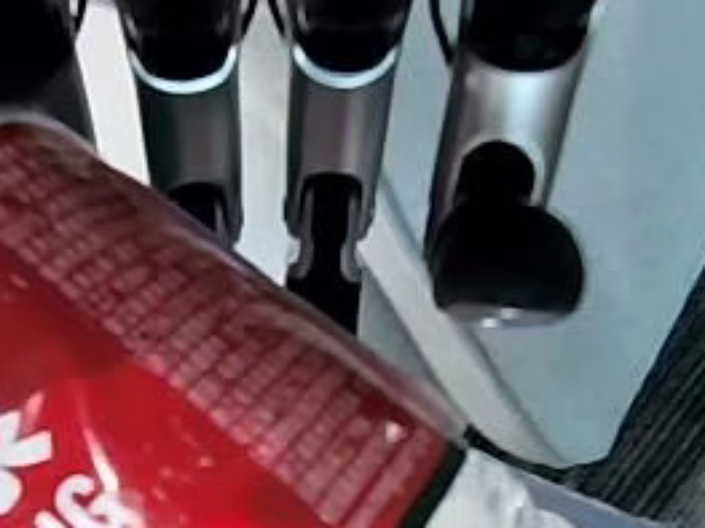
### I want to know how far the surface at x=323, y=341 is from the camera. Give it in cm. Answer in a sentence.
From the viewpoint of this photo, the surface at x=323, y=341 is 7.1 cm away.

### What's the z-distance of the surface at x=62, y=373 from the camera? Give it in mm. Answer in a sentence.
The z-distance from the camera to the surface at x=62, y=373 is 59 mm.

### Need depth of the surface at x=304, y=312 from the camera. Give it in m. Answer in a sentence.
The surface at x=304, y=312 appears at a camera distance of 0.073 m.

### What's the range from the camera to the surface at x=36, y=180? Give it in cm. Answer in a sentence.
The distance between the lens and the surface at x=36, y=180 is 7.1 cm.

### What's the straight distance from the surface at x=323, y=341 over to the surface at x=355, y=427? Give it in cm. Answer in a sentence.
The actual distance between the surface at x=323, y=341 and the surface at x=355, y=427 is close to 0.9 cm.

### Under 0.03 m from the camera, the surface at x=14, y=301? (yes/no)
No.

